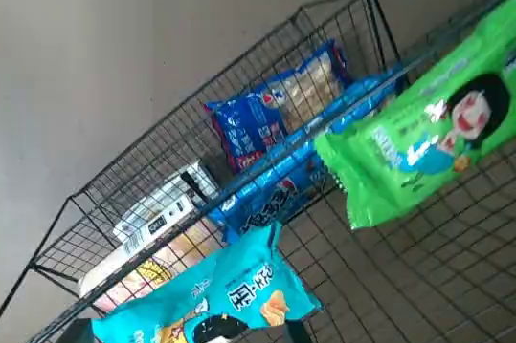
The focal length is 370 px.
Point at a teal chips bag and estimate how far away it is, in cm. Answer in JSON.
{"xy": [211, 315], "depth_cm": 17.8}
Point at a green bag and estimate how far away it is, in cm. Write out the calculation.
Position in the image: (426, 139)
Edge pixels: (414, 84), (470, 162)
Apparent size = sqrt((470 - 414)^2 + (162 - 84)^2) = 96 px
Real size: about 4.5 cm
Depth = focal length * real size / apparent size = 370 * 4.5 / 96 = 17.3 cm
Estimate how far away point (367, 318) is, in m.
0.589
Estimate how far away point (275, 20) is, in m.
0.512
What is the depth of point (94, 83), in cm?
54.3
